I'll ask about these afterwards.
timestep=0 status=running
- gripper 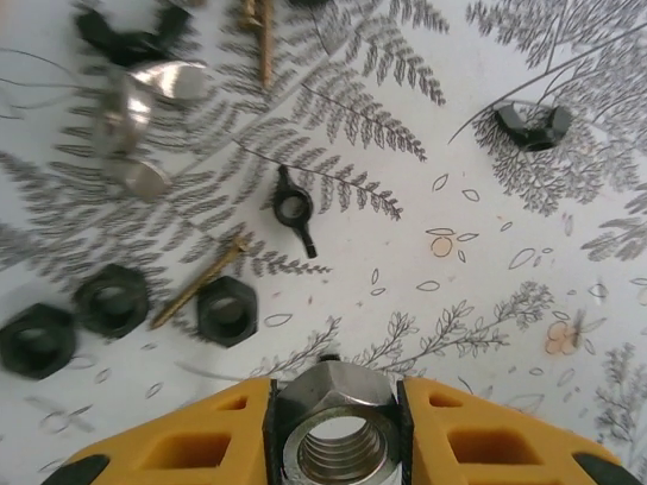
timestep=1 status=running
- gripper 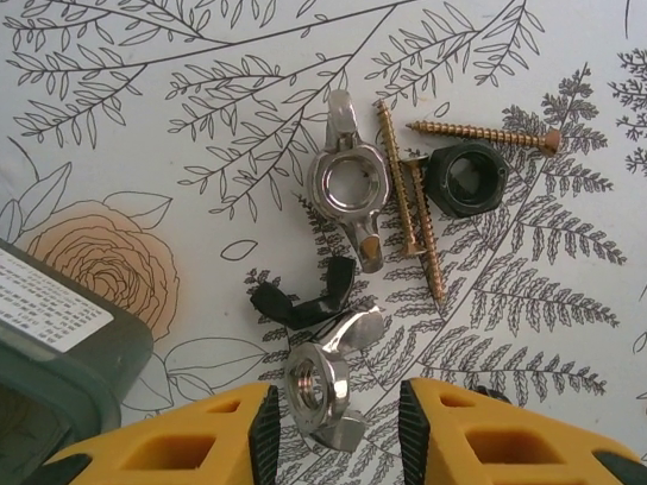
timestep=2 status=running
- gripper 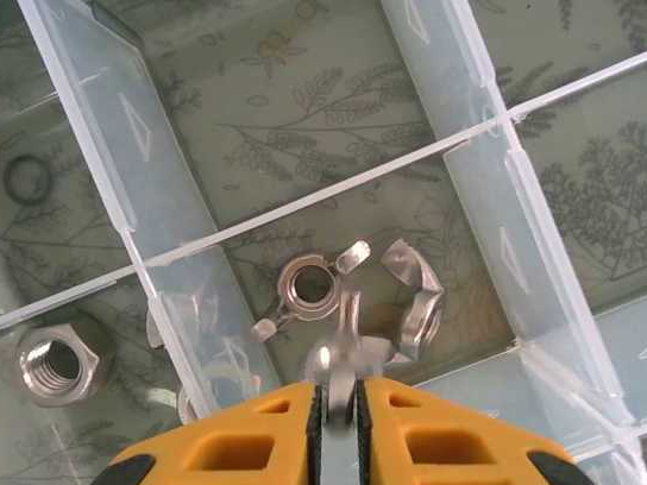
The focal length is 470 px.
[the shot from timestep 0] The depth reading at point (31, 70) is 4.6 in.
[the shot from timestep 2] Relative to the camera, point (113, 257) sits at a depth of 5.8 in.
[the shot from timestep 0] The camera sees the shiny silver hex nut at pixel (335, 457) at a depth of 3.8 in.
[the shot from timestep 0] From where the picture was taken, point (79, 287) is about 5.2 in away.
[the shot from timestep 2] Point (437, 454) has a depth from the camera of 2.9 in.
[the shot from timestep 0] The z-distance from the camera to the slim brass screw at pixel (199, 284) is 5.4 in.
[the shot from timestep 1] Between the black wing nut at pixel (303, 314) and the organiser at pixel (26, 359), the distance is 2.3 in.
